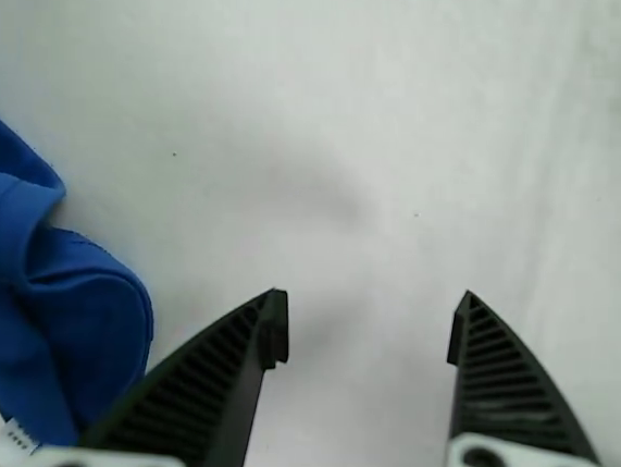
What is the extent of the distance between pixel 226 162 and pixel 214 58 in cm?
3.2

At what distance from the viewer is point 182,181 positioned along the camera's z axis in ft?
0.533

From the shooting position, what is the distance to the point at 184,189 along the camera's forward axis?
163 mm

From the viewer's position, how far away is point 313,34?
143 mm

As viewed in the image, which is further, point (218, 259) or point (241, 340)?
point (218, 259)

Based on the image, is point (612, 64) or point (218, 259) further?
point (218, 259)

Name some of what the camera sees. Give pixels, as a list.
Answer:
- bright blue cloth shirt (40, 302)

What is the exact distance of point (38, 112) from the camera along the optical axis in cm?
16.4

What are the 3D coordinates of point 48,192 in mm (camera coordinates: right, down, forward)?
(-76, -12, 143)

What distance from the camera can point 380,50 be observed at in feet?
0.466

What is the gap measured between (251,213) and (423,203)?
55 millimetres

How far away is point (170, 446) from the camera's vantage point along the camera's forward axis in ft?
0.267

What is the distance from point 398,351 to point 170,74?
0.382 ft

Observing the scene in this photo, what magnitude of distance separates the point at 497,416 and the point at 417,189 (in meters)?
0.080

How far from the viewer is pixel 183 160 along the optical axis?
0.160 m

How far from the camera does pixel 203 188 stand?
16.2cm

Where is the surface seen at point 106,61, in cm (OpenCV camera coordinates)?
(-6.4, -5.4, 15.5)
